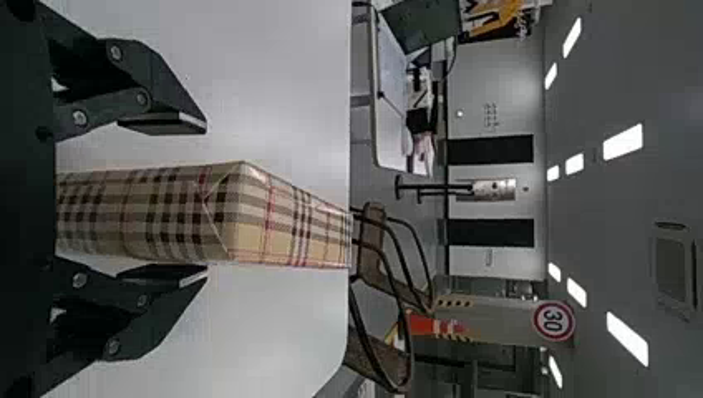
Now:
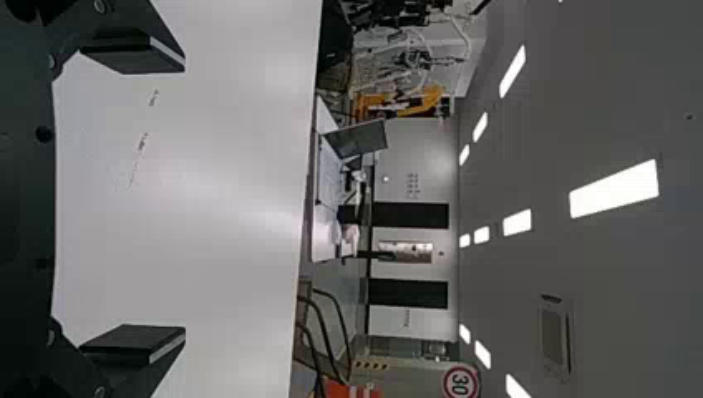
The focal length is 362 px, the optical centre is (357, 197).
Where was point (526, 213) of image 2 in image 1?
[635, 129]
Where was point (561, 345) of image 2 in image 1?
[683, 278]
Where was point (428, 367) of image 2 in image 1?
[515, 304]
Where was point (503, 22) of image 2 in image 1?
out of view
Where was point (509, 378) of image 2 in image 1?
[611, 317]
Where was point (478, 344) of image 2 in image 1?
[570, 281]
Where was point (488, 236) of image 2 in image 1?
[582, 164]
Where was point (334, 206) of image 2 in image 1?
[401, 110]
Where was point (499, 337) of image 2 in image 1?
[598, 272]
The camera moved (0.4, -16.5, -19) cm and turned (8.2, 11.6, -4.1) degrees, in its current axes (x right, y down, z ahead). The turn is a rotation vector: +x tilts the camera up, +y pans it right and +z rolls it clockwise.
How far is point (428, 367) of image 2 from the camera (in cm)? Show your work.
Match in image 1: (515, 304)
Lens distortion: small
Corrected for the turn = (515, 304) rotated by (-8.2, -11.6, 4.1) degrees = (430, 363)
Shift in y = 363 - 367 = -4 px, too small to triangulate
Depth: about 758.9 cm
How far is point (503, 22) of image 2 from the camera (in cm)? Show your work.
Match in image 1: out of view, so can't triangulate
Depth: about 632.3 cm
